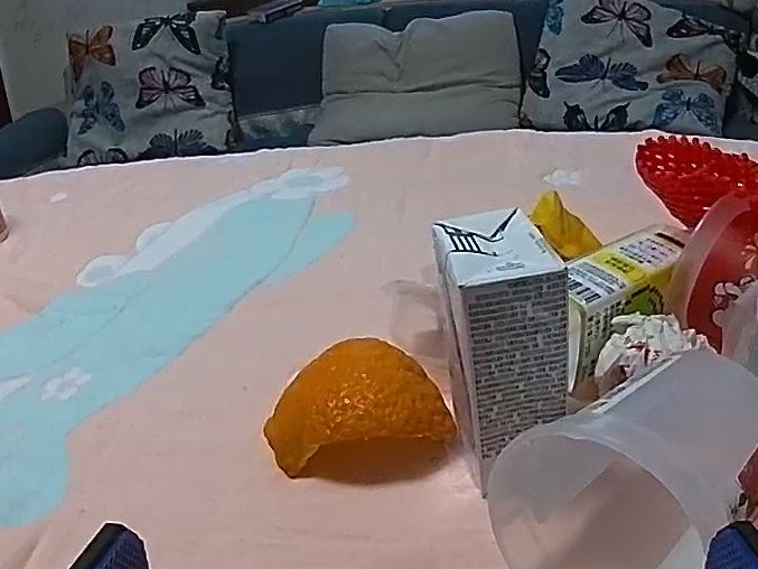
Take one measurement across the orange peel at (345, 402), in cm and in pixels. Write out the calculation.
Real size ≈ 8.3 cm
Edge pixels: (266, 422), (432, 381)
Apparent size = sqrt((432 - 266)^2 + (422 - 381)^2) = 171 px
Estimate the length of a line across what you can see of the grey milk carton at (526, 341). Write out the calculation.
Real size ≈ 4.4 cm
Edge pixels: (455, 352), (569, 335)
Apparent size = sqrt((569 - 455)^2 + (352 - 335)^2) = 115 px
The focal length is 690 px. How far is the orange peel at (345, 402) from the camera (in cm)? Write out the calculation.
Distance from the camera = focal length * real size / apparent size = 690 * 8.3 / 171 = 33.5 cm
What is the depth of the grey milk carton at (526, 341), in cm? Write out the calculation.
Distance from the camera = focal length * real size / apparent size = 690 * 4.4 / 115 = 26.4 cm
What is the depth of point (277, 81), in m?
2.02
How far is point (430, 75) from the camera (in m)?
1.89
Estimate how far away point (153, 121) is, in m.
1.94
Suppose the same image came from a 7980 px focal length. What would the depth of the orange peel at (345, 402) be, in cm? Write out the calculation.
Distance from the camera = focal length * real size / apparent size = 7980 * 8.3 / 171 = 387.3 cm
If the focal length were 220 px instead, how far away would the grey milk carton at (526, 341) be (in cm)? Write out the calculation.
Distance from the camera = focal length * real size / apparent size = 220 * 4.4 / 115 = 8.4 cm
